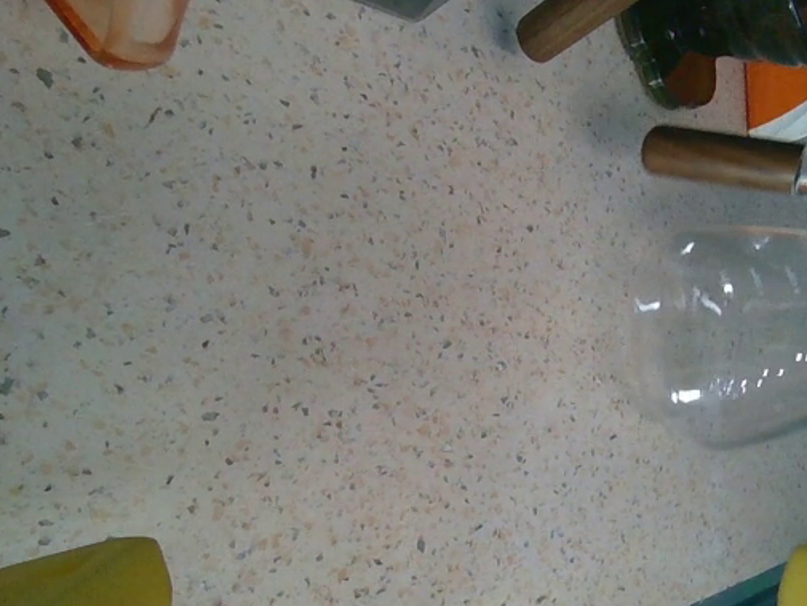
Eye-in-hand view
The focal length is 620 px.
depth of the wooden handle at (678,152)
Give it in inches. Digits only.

10.5

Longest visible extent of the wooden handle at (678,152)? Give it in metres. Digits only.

0.063

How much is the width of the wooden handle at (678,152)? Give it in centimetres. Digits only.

1.9

